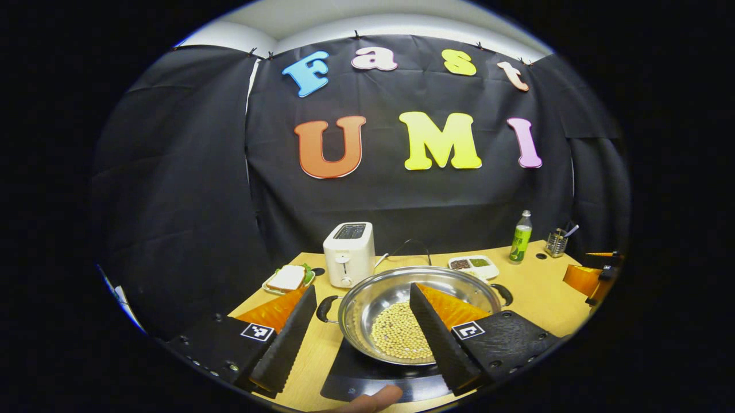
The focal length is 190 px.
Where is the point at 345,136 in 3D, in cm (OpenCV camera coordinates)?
(-7.9, -33.3, 69.1)

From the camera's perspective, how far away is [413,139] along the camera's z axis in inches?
26.53

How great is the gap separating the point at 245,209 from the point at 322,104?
628 millimetres

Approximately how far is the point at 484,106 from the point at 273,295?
1.159m

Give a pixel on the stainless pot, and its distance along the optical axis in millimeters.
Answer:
(395, 292), 340 millimeters

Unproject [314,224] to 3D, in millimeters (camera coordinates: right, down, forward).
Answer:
(-214, 77, 764)

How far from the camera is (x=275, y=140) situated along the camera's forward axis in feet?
2.332

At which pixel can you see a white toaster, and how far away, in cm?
[348, 252], 43.7 cm

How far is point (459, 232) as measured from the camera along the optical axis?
70.5 cm

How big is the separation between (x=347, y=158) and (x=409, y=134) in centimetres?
27.6

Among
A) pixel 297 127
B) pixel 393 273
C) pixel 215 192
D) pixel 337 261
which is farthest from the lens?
pixel 297 127

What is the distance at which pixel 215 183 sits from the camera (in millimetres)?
567

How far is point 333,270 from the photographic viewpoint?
0.454 metres

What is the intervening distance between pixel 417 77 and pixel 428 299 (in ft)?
3.034

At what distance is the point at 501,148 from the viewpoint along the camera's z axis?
595 mm

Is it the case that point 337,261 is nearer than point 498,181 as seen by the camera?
Yes

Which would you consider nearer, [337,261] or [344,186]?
[337,261]

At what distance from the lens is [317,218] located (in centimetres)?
75.8

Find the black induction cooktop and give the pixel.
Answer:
[367,378]

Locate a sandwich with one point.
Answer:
(286, 279)

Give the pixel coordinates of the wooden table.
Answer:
(540, 297)

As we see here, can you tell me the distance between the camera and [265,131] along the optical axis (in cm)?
70.3
